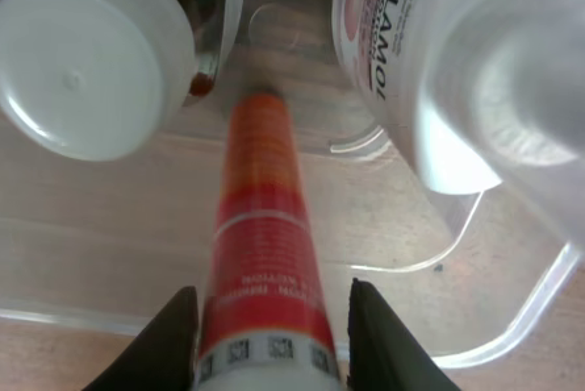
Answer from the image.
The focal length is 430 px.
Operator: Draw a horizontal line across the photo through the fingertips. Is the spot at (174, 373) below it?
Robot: Yes.
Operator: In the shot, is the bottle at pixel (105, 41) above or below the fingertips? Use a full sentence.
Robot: In the shot, the bottle at pixel (105, 41) is above the fingertips.
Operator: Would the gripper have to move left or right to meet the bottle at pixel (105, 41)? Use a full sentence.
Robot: The side of the gripper that the bottle at pixel (105, 41) is on is the left.
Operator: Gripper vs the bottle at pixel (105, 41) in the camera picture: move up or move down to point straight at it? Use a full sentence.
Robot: For pointing at the bottle at pixel (105, 41), the required shift in the wrist image is up.
